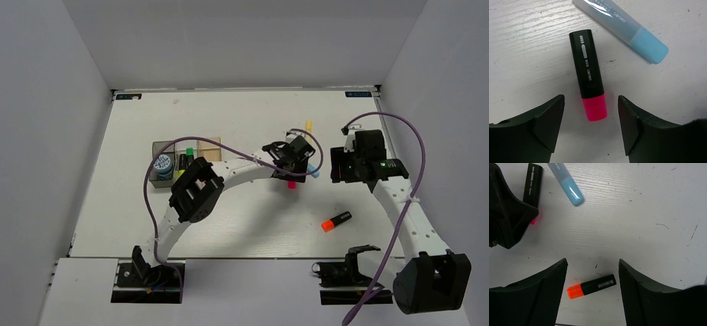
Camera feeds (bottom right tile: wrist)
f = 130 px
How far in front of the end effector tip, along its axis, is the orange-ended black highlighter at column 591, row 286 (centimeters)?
2.8 centimeters.
